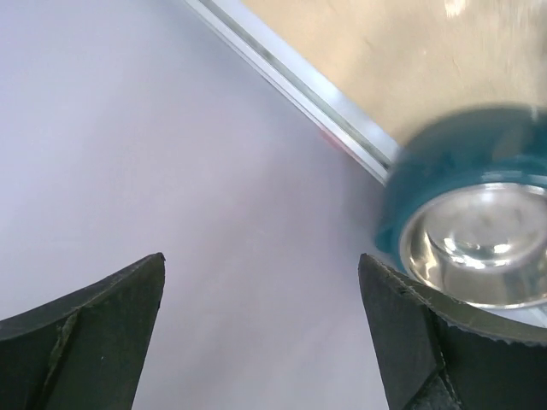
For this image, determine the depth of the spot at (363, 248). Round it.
0.28 m.
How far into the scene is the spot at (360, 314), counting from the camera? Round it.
0.24 m.
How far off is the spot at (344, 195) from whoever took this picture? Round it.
0.31 m.
